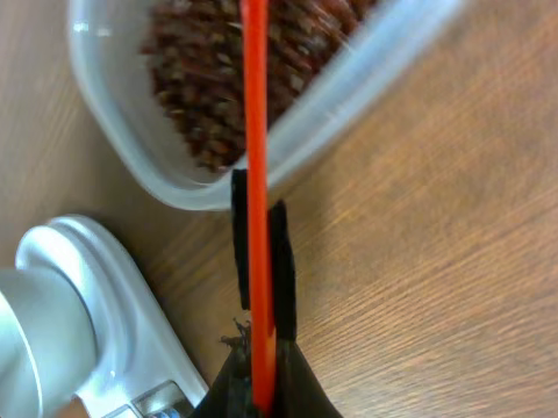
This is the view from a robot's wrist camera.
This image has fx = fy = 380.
what is distance of the point at x=424, y=359 to the camera
Roughly is fine. -> 18 cm.
Out of the point at x=73, y=285 and the point at x=298, y=388, which one is the farther away? -> The point at x=73, y=285.
From where this photo was taken, how far away is the point at x=162, y=211? Roughly is fine. -> 26 cm.
depth from camera for the point at x=101, y=65
Roughly is fine. -> 16 cm.
Give the depth of the point at x=349, y=240 relative to the camera. Roughly is fine. -> 19 cm.
Estimate, in the real 3D scene, the distance from the point at x=73, y=285 to the point at x=491, y=297. Roughly is fine. -> 26 cm.
From this vantage point, how far off is the point at x=491, y=297? Roughly is fine. -> 16 cm.
So how far is the point at x=349, y=240 from the point at x=298, y=388? Roughly is fine. -> 13 cm.
